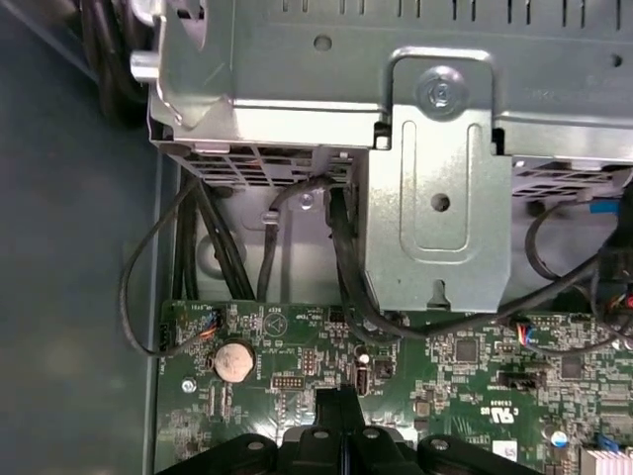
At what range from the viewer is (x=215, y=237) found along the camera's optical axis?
215 millimetres

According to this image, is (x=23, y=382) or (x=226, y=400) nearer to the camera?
(x=23, y=382)

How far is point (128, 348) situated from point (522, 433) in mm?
205

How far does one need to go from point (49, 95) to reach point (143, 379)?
0.445 feet

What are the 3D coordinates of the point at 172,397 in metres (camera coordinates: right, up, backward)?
(-0.074, -0.081, -0.204)

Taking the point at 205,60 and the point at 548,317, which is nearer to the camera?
the point at 205,60

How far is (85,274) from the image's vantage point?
0.456ft

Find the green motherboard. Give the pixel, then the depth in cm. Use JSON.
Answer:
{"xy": [465, 380], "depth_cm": 20.8}

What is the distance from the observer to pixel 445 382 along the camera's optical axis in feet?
0.682

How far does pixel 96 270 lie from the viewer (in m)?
0.146

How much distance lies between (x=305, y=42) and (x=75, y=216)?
0.097 m

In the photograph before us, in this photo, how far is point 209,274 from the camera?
8.77 inches

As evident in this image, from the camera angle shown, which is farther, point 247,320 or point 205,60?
point 247,320

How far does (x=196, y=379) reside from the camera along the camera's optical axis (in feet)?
0.671

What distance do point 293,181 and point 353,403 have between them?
4.35 inches

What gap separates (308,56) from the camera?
0.422ft

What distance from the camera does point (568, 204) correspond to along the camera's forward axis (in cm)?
22.3

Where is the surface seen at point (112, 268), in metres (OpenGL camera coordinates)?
(-0.082, -0.011, -0.158)
